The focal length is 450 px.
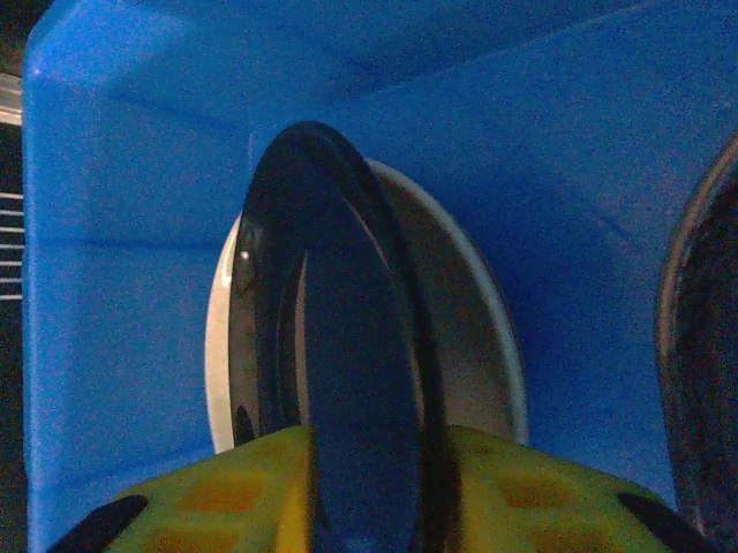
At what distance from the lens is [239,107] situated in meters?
0.183

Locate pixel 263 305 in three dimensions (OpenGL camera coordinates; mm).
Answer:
(-40, -9, -167)

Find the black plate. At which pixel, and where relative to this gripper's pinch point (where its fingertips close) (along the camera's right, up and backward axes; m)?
[334, 380], offset (-0.013, 0.004, -0.048)

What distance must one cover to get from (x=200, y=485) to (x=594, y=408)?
102 mm

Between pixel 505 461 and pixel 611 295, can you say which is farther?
pixel 611 295

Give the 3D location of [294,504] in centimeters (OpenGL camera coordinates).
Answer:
(-1.2, -3.5, -7.1)

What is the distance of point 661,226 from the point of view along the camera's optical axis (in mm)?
110

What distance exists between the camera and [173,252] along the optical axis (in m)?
0.197

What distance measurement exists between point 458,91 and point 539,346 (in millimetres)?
84

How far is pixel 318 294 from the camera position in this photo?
14.3 centimetres

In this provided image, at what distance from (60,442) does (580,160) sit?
0.206m

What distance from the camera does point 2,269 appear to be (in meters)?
0.484

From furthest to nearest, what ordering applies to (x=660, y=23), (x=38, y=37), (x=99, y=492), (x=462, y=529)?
1. (x=99, y=492)
2. (x=38, y=37)
3. (x=660, y=23)
4. (x=462, y=529)

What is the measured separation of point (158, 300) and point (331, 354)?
0.316 feet

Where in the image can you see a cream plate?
(479,334)

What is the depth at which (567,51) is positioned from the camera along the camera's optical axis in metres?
0.123

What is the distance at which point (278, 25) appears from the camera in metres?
0.126

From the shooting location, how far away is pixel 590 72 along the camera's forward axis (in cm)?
12.0

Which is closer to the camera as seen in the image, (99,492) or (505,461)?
(505,461)
